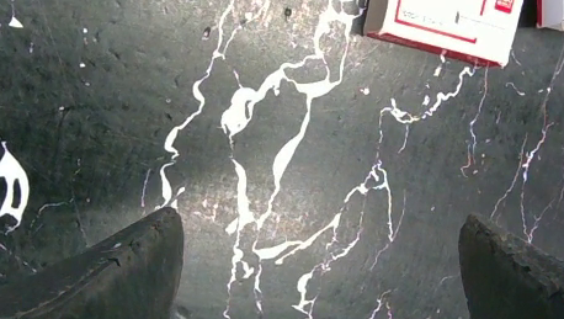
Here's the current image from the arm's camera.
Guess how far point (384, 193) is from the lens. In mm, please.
Looks like 250mm.
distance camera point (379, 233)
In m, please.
Its depth is about 0.254m.
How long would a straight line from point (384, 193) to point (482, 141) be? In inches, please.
Just about 2.3in.
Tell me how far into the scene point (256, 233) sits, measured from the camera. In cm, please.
It's roughly 23.5cm from the lens.
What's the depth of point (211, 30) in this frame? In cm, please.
It's about 21.2cm away.
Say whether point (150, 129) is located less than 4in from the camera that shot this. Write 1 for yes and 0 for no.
0
